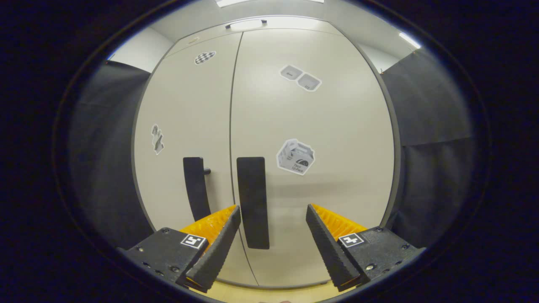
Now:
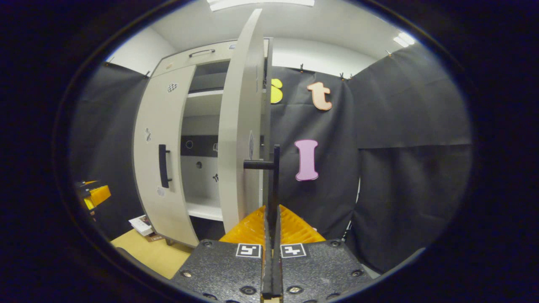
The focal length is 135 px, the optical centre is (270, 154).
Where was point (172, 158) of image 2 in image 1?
[221, 185]
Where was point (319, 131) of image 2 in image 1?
hidden
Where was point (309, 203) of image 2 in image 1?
hidden
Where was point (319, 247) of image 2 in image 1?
on the gripper
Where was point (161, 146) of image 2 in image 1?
[192, 161]
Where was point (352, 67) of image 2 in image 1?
[378, 61]
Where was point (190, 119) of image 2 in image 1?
hidden
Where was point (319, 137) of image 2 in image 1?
hidden
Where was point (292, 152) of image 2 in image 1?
hidden
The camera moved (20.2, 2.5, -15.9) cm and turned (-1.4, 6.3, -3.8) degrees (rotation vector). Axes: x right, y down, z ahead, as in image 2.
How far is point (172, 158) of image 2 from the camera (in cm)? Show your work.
In image 1: (221, 185)
Lens distortion: too large to triangulate
Depth ≈ 33.0 cm
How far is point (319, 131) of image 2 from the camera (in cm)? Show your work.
In image 1: hidden, so can't triangulate
Depth ≈ 89.1 cm
